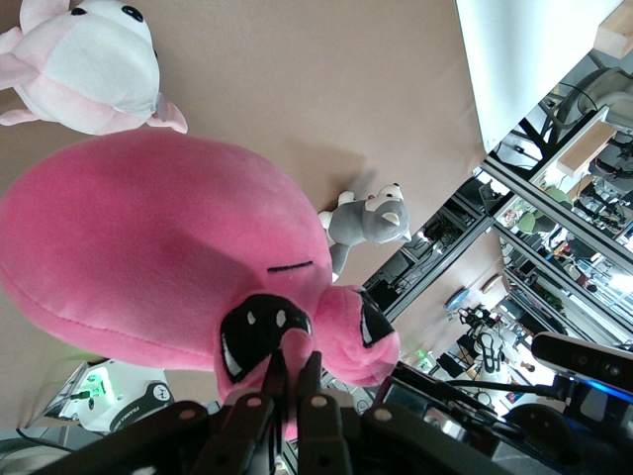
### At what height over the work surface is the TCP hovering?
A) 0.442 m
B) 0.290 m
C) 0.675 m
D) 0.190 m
A

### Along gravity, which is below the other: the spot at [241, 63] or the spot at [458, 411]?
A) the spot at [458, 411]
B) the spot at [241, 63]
B

